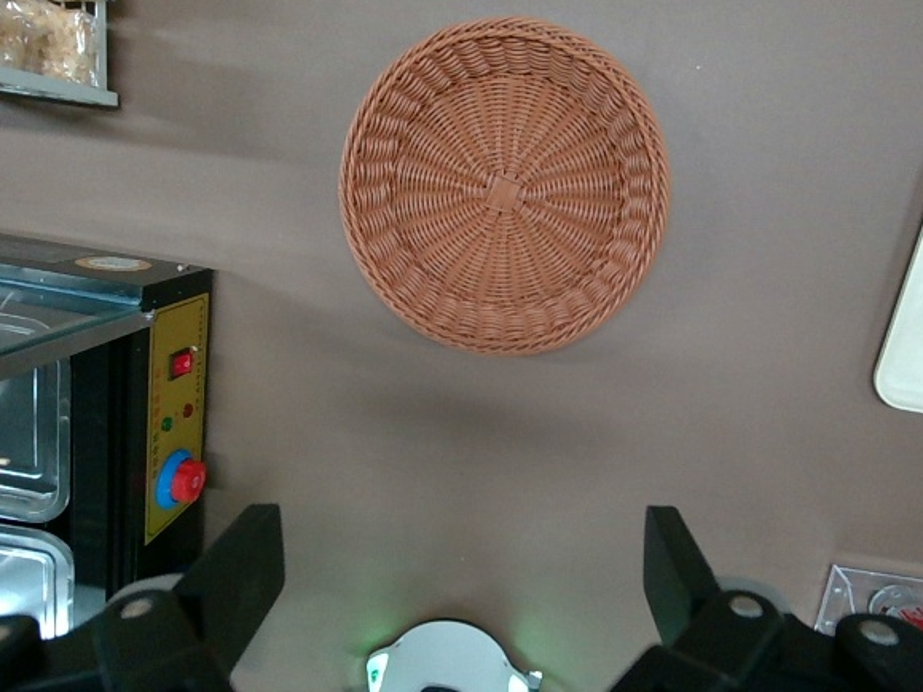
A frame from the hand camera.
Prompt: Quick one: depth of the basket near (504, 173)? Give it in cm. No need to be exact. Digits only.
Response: 58

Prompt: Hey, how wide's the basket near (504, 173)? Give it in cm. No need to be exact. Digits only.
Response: 29

